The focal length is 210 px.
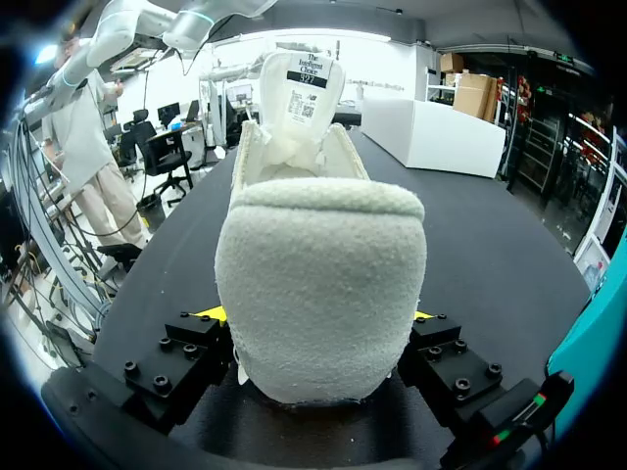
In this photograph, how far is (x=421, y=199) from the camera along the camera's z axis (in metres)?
0.278

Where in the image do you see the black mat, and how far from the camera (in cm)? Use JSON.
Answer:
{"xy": [470, 255], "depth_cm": 18.1}

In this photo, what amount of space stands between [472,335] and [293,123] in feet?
0.729

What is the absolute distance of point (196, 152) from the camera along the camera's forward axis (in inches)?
79.42

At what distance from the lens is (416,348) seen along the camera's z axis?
6.6cm

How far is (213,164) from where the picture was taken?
1659 millimetres

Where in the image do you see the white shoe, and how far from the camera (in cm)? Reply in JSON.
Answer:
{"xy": [318, 246], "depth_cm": 4.7}

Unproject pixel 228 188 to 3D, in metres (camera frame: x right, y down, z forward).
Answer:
(-0.136, -0.068, 0.304)

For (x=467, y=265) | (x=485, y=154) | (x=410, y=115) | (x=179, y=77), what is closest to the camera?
(x=467, y=265)

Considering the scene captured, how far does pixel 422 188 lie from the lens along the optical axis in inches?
12.11

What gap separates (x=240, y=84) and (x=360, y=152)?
4491 mm

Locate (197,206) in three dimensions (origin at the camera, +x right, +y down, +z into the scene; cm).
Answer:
(-16.9, -3.6, 26.4)

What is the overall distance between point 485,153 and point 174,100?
531.1cm

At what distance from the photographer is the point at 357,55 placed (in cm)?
296.4

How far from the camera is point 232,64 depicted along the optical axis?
49.34 inches

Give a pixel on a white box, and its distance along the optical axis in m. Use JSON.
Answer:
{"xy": [436, 137], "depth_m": 0.335}

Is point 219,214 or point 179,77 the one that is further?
point 179,77

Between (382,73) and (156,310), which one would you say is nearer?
(156,310)

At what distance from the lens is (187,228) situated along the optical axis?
221mm

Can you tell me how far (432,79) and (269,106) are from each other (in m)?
5.343
